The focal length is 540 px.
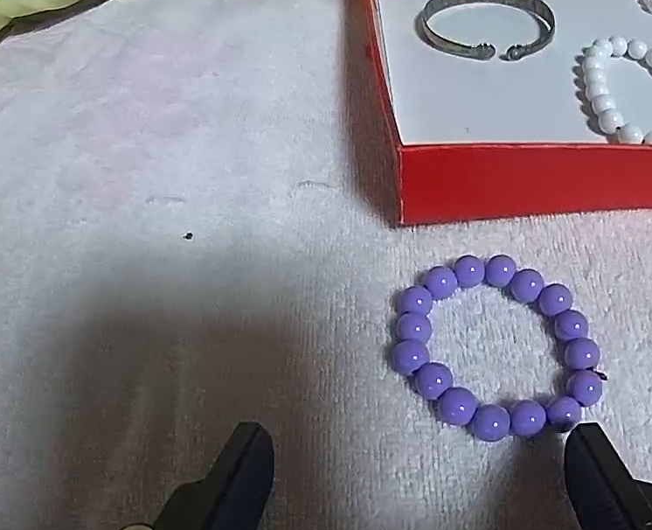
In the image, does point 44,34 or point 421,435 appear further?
point 44,34

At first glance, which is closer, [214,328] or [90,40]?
[214,328]

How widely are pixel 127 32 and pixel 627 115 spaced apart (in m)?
0.28

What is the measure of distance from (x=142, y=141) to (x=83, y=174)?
3.0 centimetres

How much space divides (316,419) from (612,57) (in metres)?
0.21

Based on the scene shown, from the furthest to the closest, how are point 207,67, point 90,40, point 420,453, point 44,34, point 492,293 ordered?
1. point 44,34
2. point 90,40
3. point 207,67
4. point 492,293
5. point 420,453

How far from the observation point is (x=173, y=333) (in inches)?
6.24

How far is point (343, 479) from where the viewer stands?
125 millimetres

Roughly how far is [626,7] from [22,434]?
1.099ft

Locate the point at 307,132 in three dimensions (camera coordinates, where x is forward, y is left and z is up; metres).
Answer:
(0.207, 0.008, 0.052)

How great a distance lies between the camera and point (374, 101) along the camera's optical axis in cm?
21.3

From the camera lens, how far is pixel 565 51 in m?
0.21

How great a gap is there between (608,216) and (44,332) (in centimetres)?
19.4

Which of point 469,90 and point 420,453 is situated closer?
point 420,453

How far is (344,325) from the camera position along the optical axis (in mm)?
152

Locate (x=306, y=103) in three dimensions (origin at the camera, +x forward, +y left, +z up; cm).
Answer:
(21.8, 1.0, 6.7)

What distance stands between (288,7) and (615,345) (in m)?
0.24

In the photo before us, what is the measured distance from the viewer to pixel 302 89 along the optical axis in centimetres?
22.4

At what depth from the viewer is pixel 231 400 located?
0.14 meters

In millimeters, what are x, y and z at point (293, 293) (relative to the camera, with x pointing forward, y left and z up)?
(162, 10, -8)

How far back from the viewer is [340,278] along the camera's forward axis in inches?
6.39

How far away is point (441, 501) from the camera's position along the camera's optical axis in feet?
0.39

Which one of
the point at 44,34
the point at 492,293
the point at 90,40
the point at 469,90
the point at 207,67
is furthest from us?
the point at 44,34
